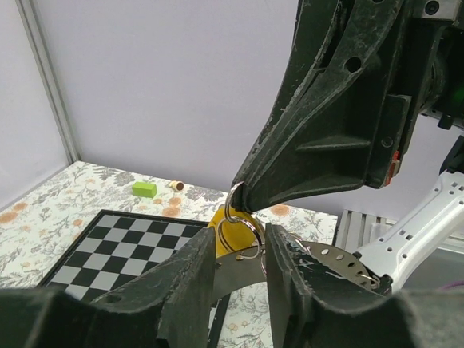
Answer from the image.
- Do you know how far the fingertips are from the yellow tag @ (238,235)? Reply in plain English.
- The yellow tag @ (238,235) is located 5 mm from the end effector's fingertips.
